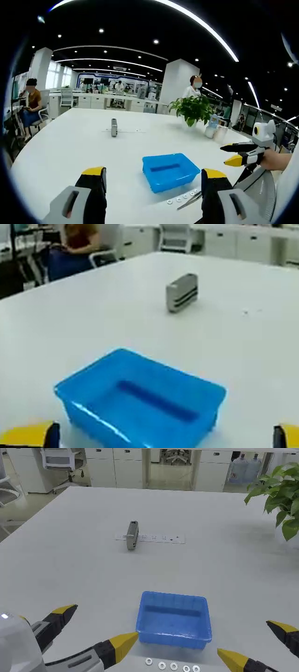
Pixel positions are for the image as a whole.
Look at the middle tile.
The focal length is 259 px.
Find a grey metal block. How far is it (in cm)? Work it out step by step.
Position in the image: (181, 292)
Endpoints: (181, 275), (181, 309)
Size in pixels = 309 − 275 = 34 px
Physical size ≈ 7.9 cm
Distance from the camera = focal length × physical size ÷ size in pixels = 259 × 7.9 ÷ 34 = 60.2 cm
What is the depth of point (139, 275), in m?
0.914
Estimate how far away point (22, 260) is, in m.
2.091
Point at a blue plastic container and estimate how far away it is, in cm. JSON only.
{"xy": [139, 408], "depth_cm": 31.0}
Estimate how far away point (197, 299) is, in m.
0.680
